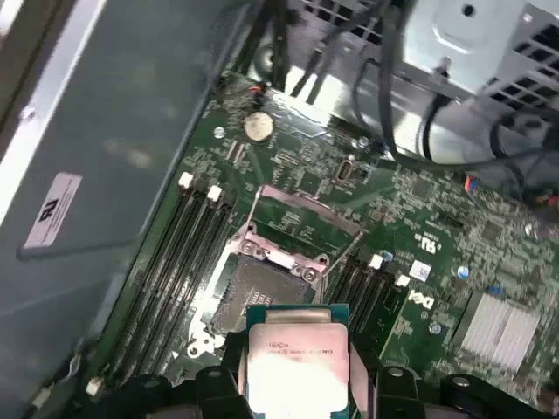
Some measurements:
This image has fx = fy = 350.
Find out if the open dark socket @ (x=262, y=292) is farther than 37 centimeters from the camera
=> Nope
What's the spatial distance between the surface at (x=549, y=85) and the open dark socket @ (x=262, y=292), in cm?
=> 22.8
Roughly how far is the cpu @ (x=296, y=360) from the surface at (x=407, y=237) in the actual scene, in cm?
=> 13.8
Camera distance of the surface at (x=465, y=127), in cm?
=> 25.9
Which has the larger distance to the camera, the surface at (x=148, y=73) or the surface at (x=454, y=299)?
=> surface at (x=454, y=299)
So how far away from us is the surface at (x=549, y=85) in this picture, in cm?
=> 21.5
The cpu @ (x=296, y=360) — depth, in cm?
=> 14.4
